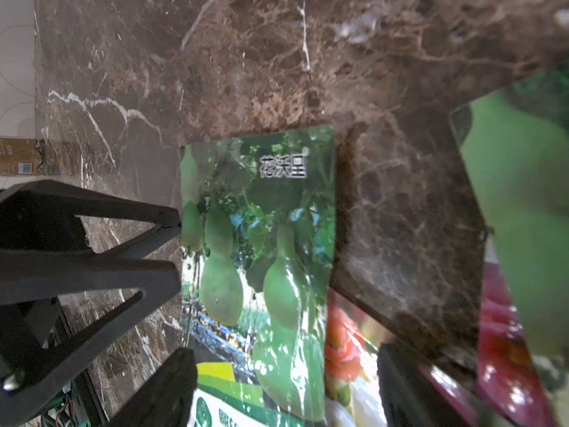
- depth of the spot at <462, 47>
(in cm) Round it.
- 8 centimeters
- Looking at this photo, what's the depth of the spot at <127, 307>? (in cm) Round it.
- 12 centimeters
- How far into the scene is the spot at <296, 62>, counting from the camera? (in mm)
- 113 millimeters
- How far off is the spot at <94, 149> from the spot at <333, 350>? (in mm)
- 280 millimeters
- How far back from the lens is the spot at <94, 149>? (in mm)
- 265 millimeters
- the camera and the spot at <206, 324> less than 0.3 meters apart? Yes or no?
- yes
